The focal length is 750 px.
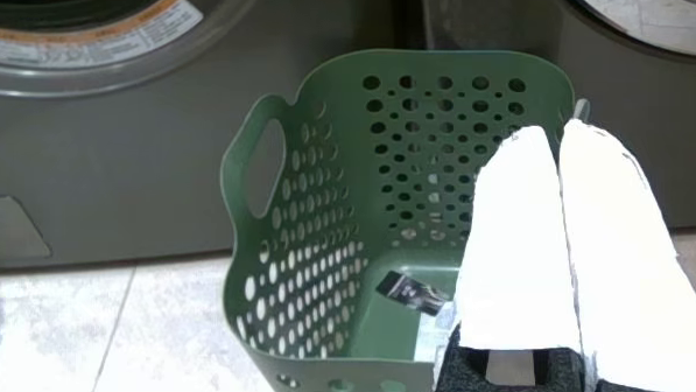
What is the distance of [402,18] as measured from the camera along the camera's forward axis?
0.811m

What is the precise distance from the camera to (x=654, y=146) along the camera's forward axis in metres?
0.812

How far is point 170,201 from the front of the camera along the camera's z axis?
0.951 m

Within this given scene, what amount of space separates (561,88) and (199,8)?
358 mm

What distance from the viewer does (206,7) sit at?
2.495ft

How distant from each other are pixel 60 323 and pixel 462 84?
22.66 inches

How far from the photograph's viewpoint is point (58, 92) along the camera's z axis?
82.4 centimetres

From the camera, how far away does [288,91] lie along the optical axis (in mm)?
837

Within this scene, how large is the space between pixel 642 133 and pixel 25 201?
0.715m

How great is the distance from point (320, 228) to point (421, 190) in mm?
161

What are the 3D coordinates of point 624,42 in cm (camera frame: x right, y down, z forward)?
(27.6, -15.4, 71.7)

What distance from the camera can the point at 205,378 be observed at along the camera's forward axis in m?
0.907

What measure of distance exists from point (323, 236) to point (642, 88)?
371mm

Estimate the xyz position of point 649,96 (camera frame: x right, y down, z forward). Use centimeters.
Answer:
(32.3, -10.7, 76.4)

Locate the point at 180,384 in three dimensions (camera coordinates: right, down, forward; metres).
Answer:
(-0.184, 0.213, 0.908)

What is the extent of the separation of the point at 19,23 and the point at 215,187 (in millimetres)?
266

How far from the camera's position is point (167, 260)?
41.08 inches

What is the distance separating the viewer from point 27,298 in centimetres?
103.5
